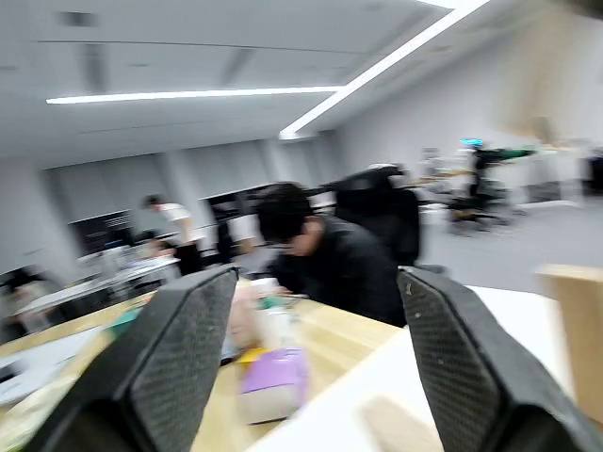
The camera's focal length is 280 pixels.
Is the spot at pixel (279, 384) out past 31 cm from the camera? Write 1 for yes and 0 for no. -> 1
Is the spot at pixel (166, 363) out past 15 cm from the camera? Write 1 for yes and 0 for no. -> 0
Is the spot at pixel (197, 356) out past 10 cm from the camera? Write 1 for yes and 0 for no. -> 0
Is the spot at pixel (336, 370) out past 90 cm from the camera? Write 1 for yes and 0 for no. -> 0
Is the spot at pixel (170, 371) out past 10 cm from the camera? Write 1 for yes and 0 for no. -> 0
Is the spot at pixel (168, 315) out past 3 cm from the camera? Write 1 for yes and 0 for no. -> 1
